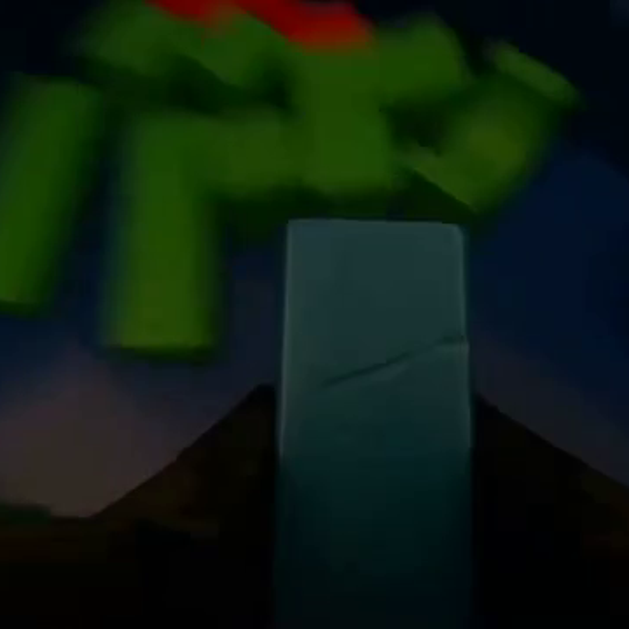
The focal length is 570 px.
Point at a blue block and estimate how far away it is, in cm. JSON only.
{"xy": [374, 387], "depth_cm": 8.5}
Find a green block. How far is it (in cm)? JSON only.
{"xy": [13, 238], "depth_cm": 18.7}
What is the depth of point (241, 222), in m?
0.20
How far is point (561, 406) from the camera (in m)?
0.18
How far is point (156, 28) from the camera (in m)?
0.20
